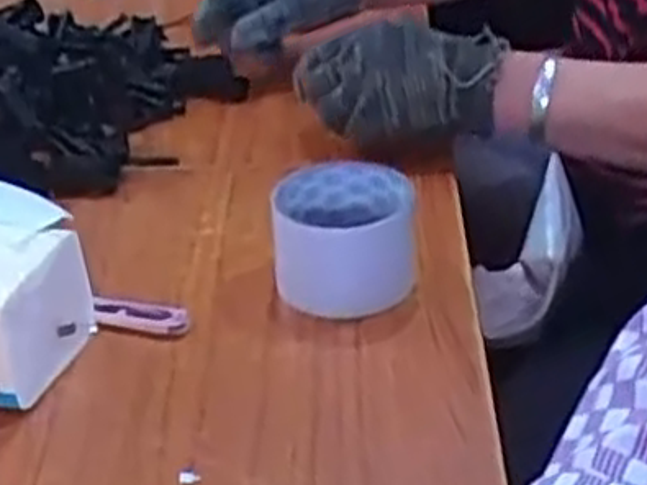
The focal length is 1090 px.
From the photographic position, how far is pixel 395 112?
2.551 ft

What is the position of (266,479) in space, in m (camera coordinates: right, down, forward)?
(-0.028, 0.115, 0.527)

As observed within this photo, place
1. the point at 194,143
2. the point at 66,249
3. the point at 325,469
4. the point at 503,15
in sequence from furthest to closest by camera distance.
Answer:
1. the point at 503,15
2. the point at 194,143
3. the point at 66,249
4. the point at 325,469

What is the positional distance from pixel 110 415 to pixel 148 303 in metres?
0.092

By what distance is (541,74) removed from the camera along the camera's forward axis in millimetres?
770

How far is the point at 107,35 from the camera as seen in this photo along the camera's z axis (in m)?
0.934

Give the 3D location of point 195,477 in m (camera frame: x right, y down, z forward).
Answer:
(-0.062, 0.115, 0.527)

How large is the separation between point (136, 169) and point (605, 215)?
1.195 ft

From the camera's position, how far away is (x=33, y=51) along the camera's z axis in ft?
2.815

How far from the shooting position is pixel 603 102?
2.470 ft

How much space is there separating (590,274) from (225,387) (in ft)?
1.234

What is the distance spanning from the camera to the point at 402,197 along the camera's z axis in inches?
25.62

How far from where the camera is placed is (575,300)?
0.842 m

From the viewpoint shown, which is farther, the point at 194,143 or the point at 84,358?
the point at 194,143

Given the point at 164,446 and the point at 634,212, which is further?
the point at 634,212

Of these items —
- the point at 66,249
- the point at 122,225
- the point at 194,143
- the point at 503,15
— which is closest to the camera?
the point at 66,249

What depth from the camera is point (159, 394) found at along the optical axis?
1.906ft

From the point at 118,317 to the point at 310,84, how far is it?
25.4cm

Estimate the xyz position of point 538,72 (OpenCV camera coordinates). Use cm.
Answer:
(14.9, -11.8, 77.7)

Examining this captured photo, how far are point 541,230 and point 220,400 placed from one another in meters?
0.376

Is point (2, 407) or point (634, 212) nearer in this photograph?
point (2, 407)

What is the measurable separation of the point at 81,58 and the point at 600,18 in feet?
1.413

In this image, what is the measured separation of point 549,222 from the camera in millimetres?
864
